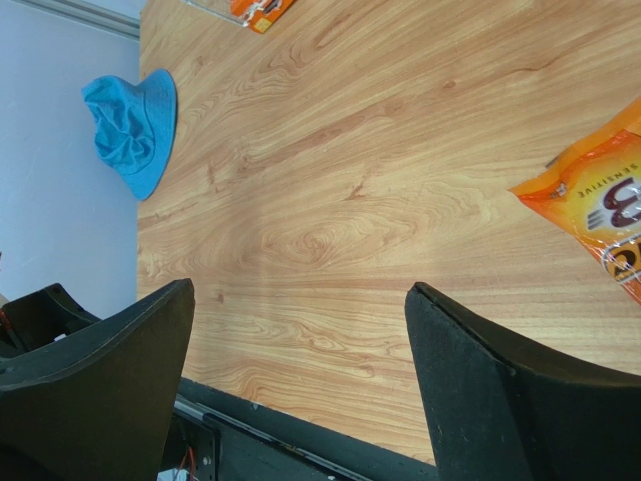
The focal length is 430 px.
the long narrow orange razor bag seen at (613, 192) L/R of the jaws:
right
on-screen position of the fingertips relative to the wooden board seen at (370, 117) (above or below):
below
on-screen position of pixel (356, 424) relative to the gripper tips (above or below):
below
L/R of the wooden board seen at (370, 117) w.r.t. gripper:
right
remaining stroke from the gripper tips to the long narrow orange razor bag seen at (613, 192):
49 millimetres
